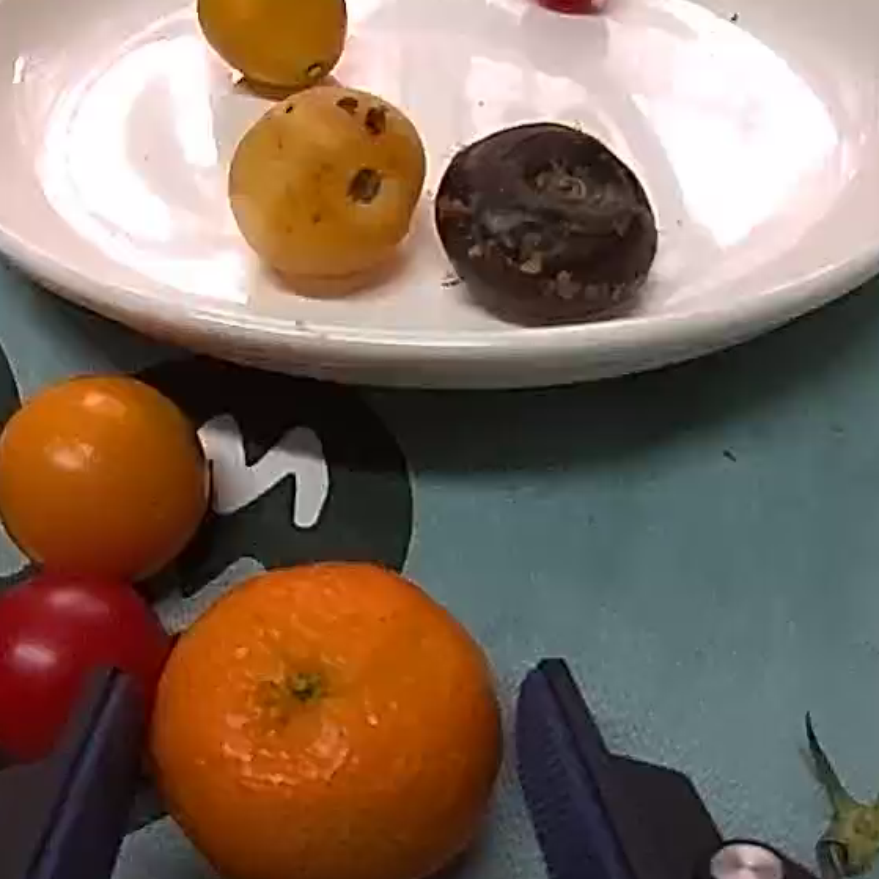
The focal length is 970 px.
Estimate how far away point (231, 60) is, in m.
0.234
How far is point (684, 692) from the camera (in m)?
0.136
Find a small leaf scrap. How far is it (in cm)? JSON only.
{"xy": [859, 809], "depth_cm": 11.6}
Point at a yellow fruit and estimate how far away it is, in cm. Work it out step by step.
Pixel: (324, 183)
Edge pixels: (230, 160), (414, 219)
Size in the image = √((414 - 230)² + (219 - 160)²) = 193 px
True size ≈ 3.7 cm
Distance = focal length × true size / size in the image = 970 × 3.7 / 193 = 18.6 cm
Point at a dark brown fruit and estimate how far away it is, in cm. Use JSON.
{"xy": [547, 222], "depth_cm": 16.8}
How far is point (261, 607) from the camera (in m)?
0.117
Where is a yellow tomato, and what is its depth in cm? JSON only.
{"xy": [272, 18], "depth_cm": 22.2}
